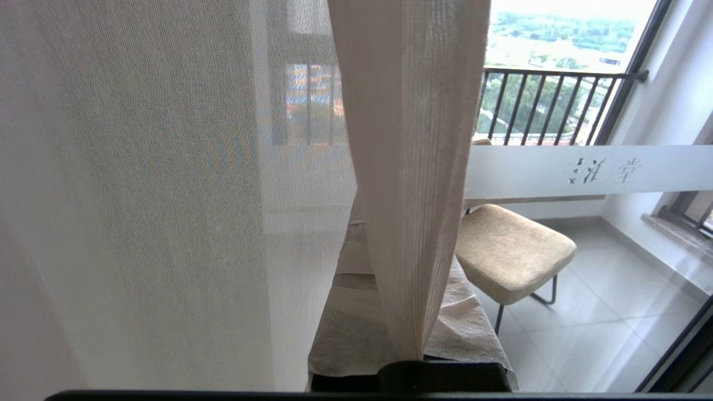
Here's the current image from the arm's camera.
**Question:** In terms of distance from the camera, does the spot at pixel (507,123) exceed the spot at pixel (686,159)? True or false?
**Answer:** true

**Question:** distance camera the spot at pixel (696,348)
(in feet) Just the number.
**Answer:** 2.4

**Question:** Compute the depth of the spot at pixel (569,101) in camera coordinates. (in feet) Just the number.
**Answer:** 7.1

**Question:** Estimate depth: the spot at pixel (573,314). (in feet) Just the number.
**Answer:** 6.2

